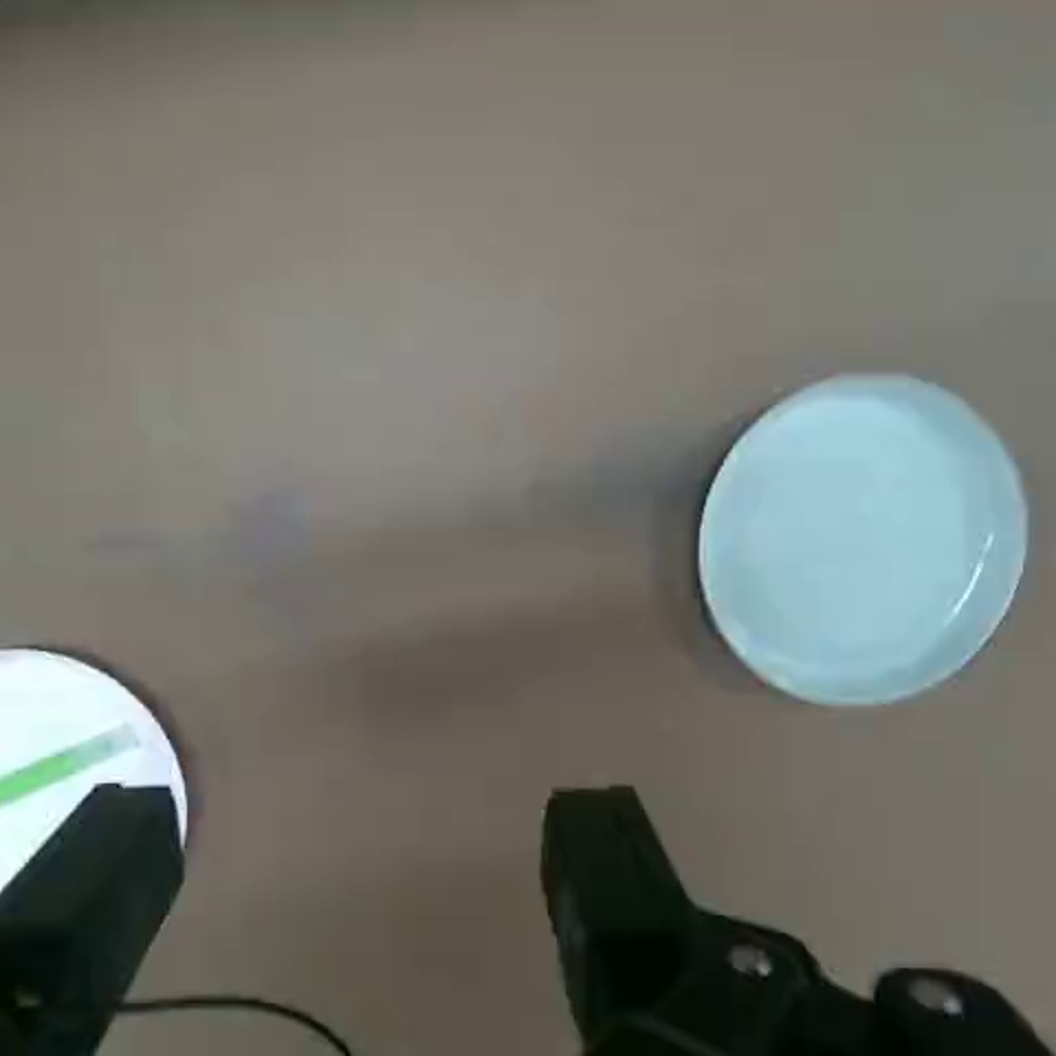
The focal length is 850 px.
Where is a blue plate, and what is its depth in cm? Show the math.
Position in the image: (861, 542)
Opposite edges: (863, 375), (863, 705)
Size in the image = 705 - 375 = 330 px
Actual size ≈ 18.6 cm
Distance from the camera = focal length * actual size / size in the image = 850 * 18.6 / 330 = 47.9 cm
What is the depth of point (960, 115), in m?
0.46
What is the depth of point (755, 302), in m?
0.47
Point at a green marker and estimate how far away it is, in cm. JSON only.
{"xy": [34, 779], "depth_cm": 49.7}
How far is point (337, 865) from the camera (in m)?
0.51
